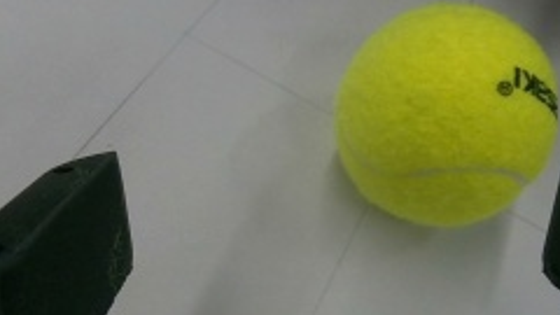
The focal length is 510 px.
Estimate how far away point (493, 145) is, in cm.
13.0
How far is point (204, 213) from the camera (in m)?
0.17
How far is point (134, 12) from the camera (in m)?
0.20
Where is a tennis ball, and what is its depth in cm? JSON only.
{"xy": [449, 87], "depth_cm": 12.8}
